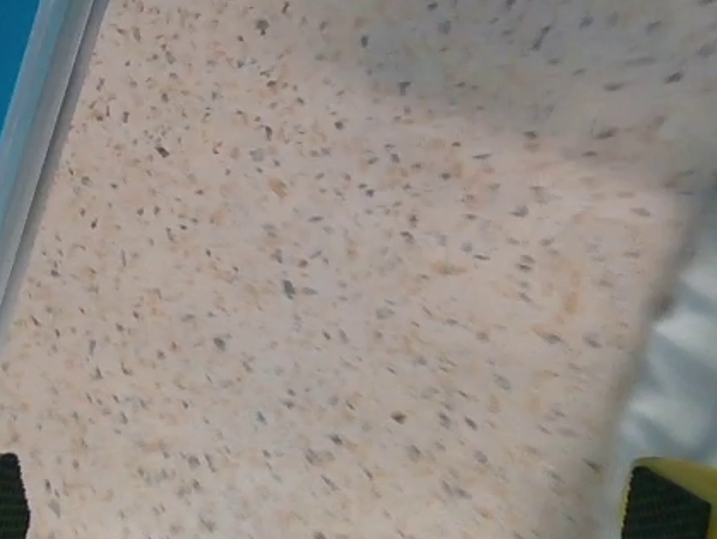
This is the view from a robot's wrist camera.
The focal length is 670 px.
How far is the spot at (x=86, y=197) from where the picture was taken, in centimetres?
approximately 20.5 cm

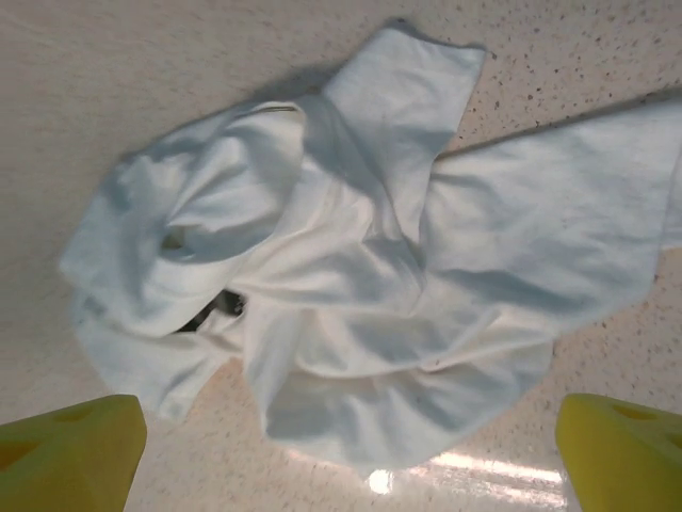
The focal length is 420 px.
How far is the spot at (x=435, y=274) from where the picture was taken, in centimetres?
approximately 29.6 cm

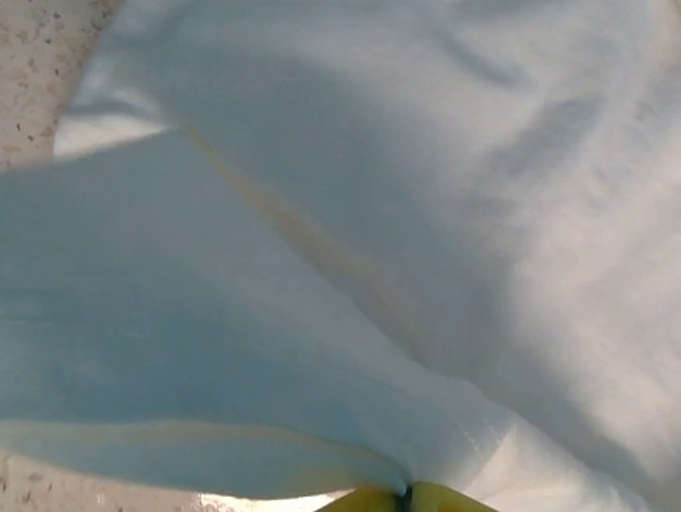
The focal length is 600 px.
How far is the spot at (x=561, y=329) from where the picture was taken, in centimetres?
approximately 19.8 cm

